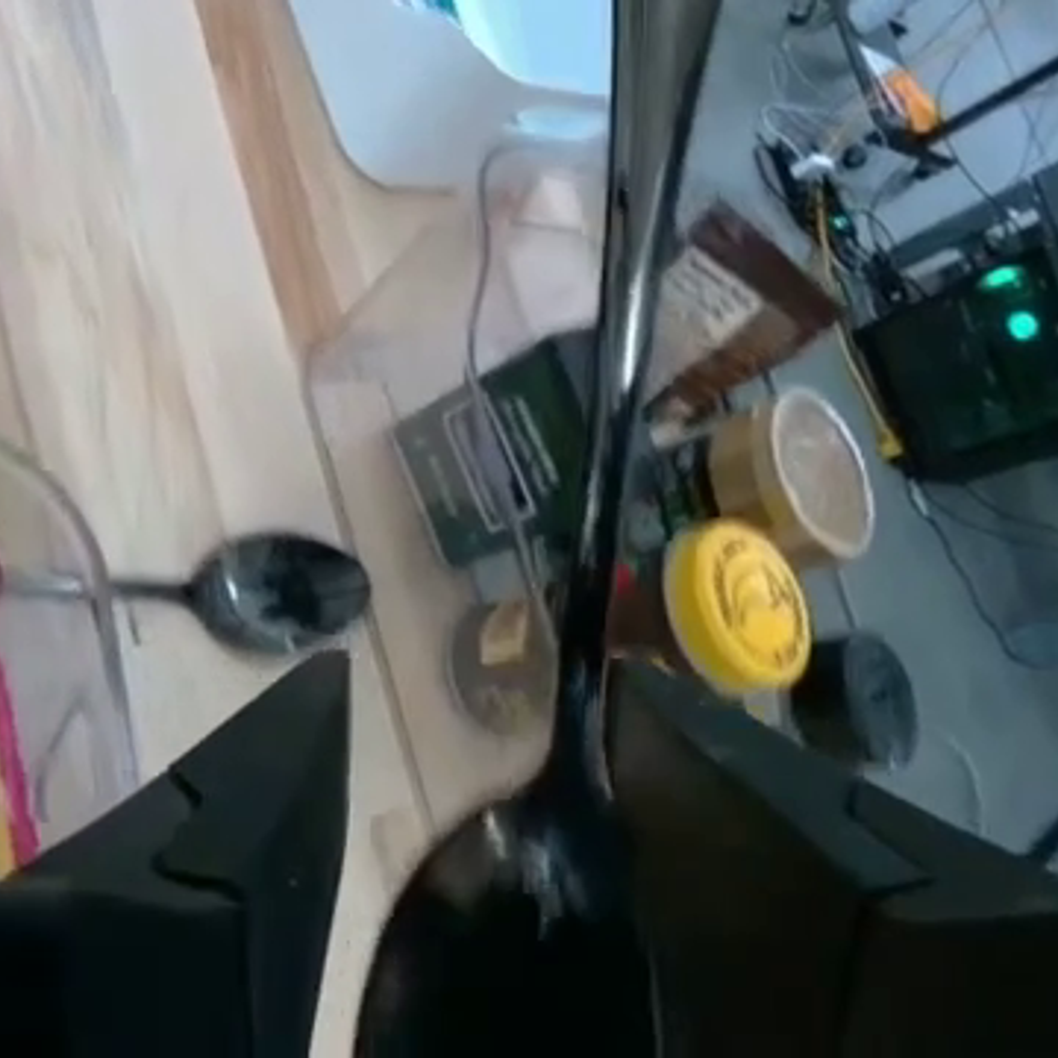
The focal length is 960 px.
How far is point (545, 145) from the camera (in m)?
0.385
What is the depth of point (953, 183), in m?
2.971
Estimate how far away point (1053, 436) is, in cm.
234.0
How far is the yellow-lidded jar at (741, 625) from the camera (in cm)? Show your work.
Physical span ≈ 4.8 cm
Endpoints: (708, 524), (763, 688)
Span in pixels = √((763 − 708)² + (688 − 524)²) = 173 px
Depth = focal length × physical span ÷ span in pixels = 960 × 4.8 ÷ 173 = 26.6 cm
